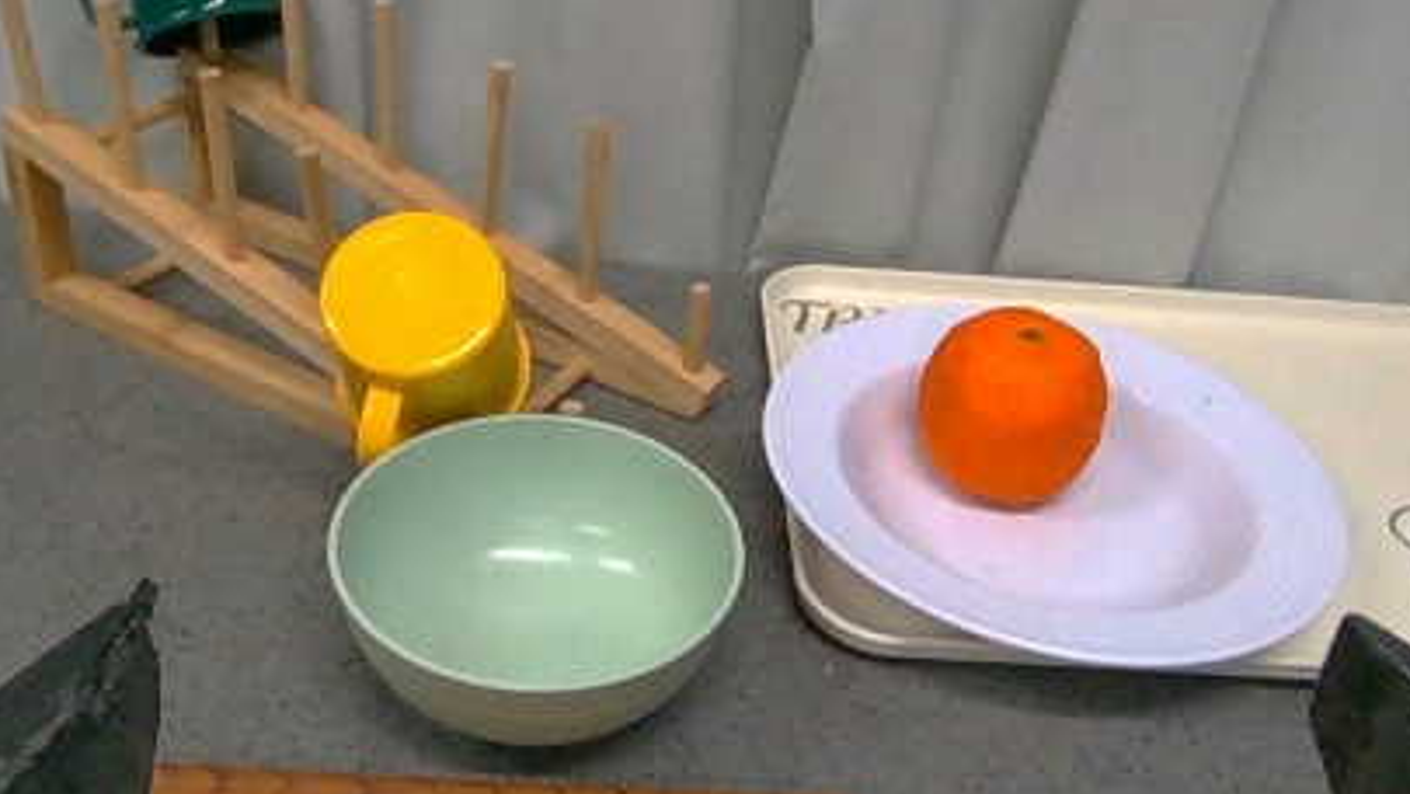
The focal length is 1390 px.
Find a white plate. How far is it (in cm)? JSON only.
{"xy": [1199, 541], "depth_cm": 56.9}
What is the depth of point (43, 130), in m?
0.615
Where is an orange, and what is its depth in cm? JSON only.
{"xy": [1011, 391], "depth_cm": 53.7}
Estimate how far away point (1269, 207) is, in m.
0.716
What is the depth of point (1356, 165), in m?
0.691
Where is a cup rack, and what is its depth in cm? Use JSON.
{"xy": [238, 245], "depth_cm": 58.7}
